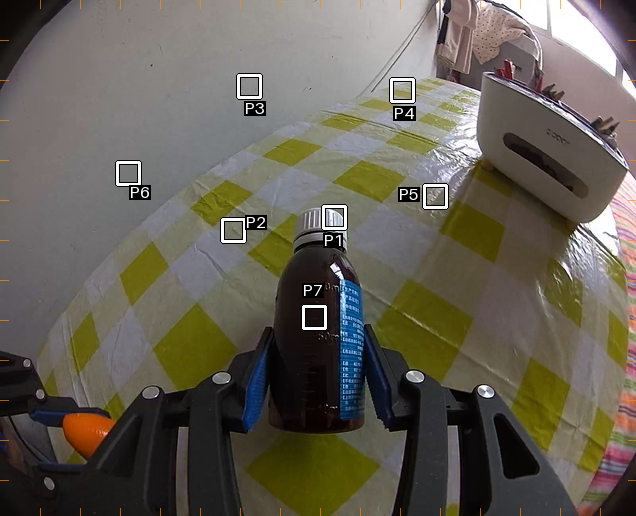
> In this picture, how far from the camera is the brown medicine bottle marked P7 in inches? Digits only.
4
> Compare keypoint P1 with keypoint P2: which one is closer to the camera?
keypoint P1
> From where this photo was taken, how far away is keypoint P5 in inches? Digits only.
8
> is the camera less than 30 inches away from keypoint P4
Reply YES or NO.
YES
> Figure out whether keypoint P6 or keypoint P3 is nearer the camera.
keypoint P6
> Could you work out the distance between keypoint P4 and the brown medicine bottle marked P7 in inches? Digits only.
22
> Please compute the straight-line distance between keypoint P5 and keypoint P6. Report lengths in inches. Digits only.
20
